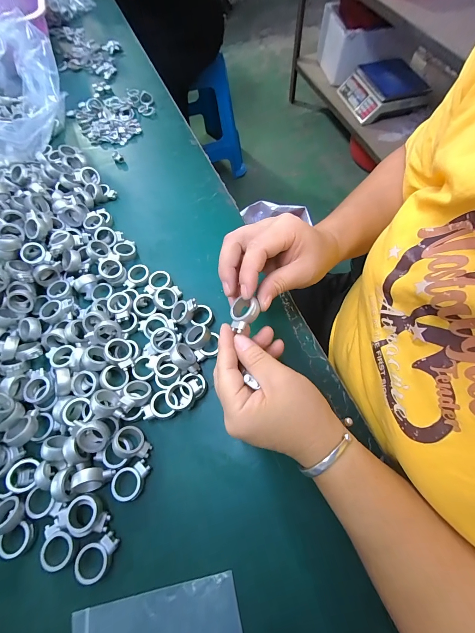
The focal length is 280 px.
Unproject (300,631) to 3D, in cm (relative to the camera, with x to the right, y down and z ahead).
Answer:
(4.6, 22.8, 20.1)

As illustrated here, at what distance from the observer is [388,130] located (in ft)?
3.889

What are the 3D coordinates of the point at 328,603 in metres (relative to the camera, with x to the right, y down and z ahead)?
(0.068, 0.214, 0.208)

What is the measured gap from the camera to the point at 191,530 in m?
0.231

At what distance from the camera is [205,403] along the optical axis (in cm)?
27.4

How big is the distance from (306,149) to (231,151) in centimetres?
43.4

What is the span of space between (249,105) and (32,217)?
1.672m

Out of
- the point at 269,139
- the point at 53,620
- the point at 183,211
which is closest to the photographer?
the point at 53,620

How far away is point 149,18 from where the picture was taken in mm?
782

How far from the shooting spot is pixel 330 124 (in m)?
1.487

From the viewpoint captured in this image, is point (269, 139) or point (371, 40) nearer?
point (371, 40)

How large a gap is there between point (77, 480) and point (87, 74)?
28.11 inches

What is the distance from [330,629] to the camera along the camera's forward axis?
0.662 feet

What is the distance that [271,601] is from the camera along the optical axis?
0.208m

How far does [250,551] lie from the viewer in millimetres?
222

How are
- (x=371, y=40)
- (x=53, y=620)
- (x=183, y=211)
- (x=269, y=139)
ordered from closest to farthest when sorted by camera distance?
1. (x=53, y=620)
2. (x=183, y=211)
3. (x=371, y=40)
4. (x=269, y=139)

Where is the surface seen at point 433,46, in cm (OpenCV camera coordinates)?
(55.9, -77.1, 79.4)

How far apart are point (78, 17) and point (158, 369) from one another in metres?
0.868

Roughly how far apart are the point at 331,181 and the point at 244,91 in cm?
81.1

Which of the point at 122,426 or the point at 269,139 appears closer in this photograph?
the point at 122,426

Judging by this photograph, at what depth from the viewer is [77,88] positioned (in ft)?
1.849

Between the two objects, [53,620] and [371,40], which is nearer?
[53,620]

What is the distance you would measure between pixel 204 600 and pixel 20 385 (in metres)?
0.251
